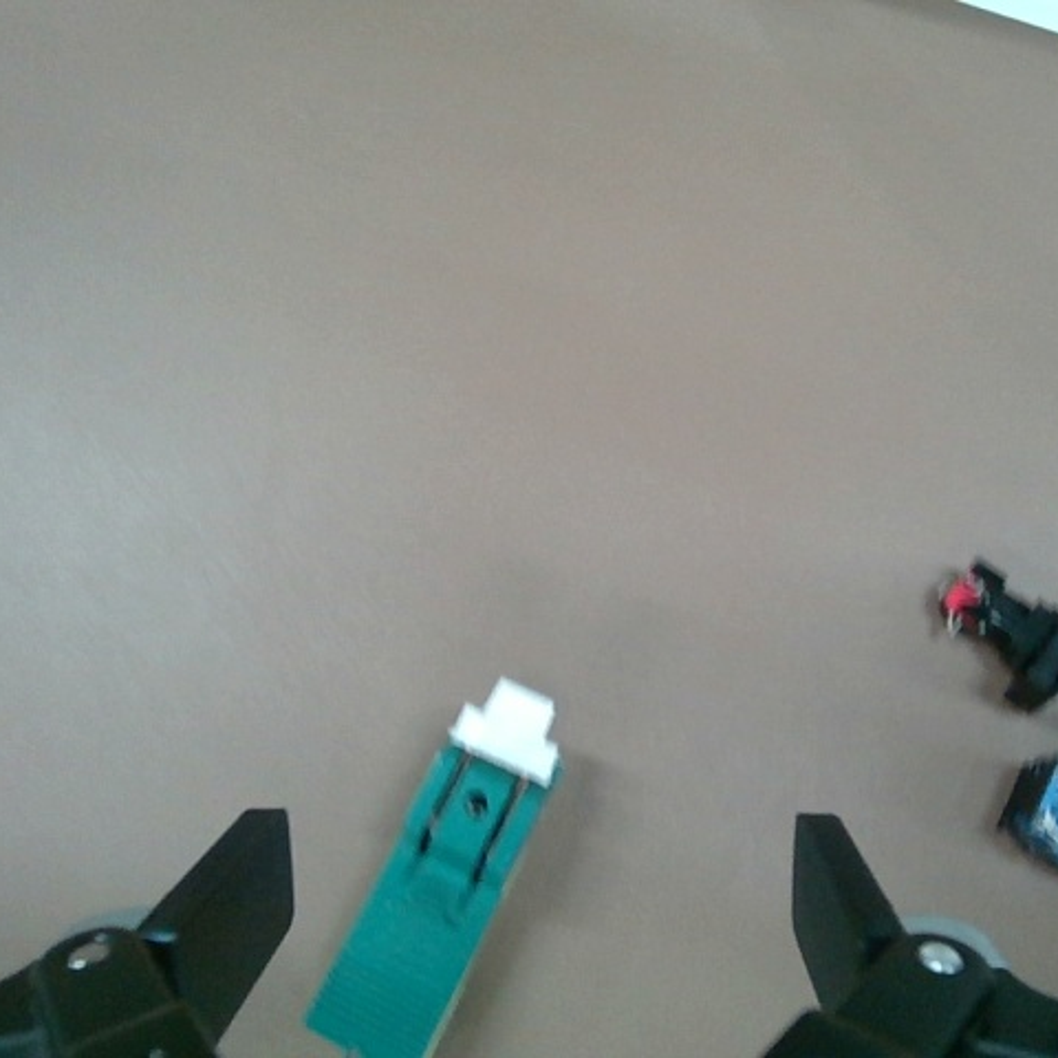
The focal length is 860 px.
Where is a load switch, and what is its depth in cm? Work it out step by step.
Position in the image: (437, 904)
Edges: (393, 848), (500, 901)
Size in pixels = sqrt((500 - 393)^2 + (901 - 848)^2) = 119 px
True size ≈ 4.3 cm
Depth = focal length * true size / size in pixels = 860 * 4.3 / 119 = 31.1 cm
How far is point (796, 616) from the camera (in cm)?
38.3
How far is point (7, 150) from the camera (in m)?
0.441
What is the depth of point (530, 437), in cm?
40.5
